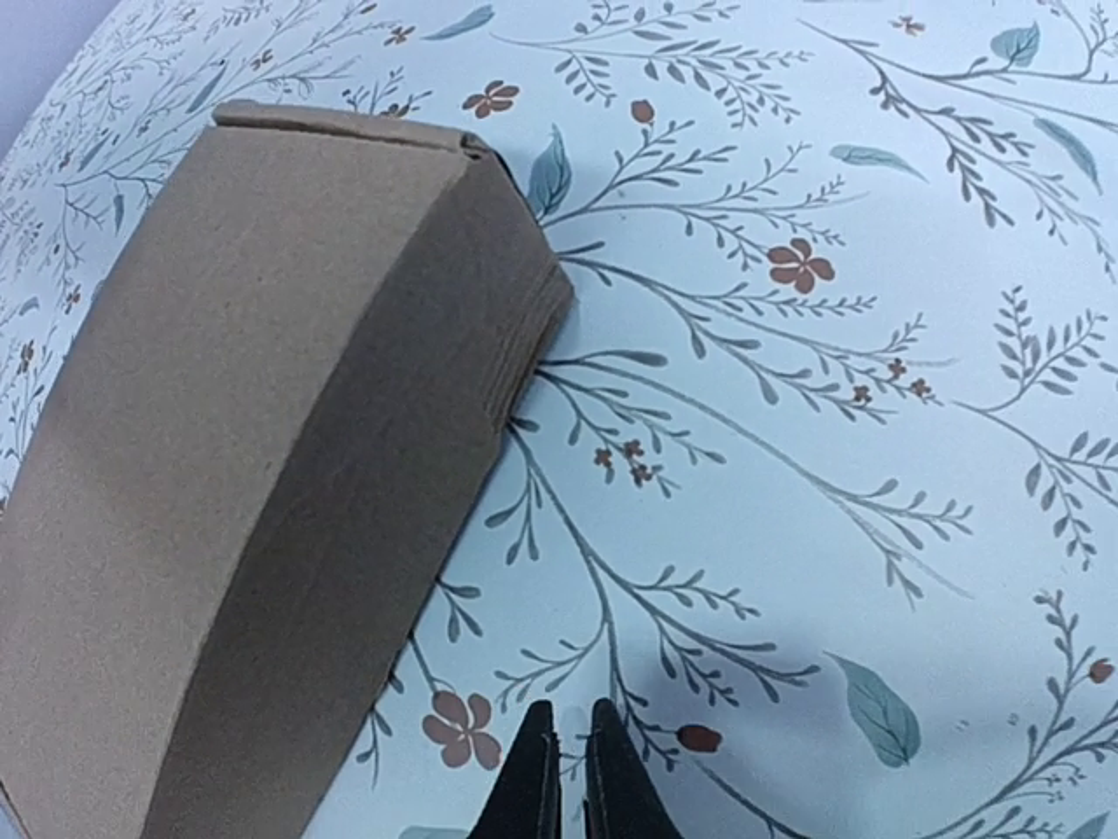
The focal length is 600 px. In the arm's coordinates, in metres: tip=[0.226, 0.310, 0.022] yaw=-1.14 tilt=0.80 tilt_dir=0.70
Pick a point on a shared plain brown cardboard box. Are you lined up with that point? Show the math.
Shared plain brown cardboard box: pixel (317, 331)
Going straight down, the gripper lands at: (588, 709)
Offset right in the picture ≈ -0.025 m
Offset up in the picture ≈ 0.058 m
Picture right, in the arm's axes = (cos(yaw), sin(yaw)) = (cos(-1.14), sin(-1.14)) = (0.418, -0.909)
Picture up, in the arm's axes = (-sin(yaw), cos(yaw)) = (0.909, 0.418)
Move = offset right × picture right + offset up × picture up = -0.025 × (0.418, -0.909) + 0.058 × (0.909, 0.418) = (0.042, 0.047) m
New position = tip + move = (0.226, 0.310) + (0.042, 0.047) = (0.268, 0.357) m
Distance to move = √(0.042² + 0.047²) = 0.063 m
Lined up (within 0.02 m)? 0.063 ≥ 0.02, so no
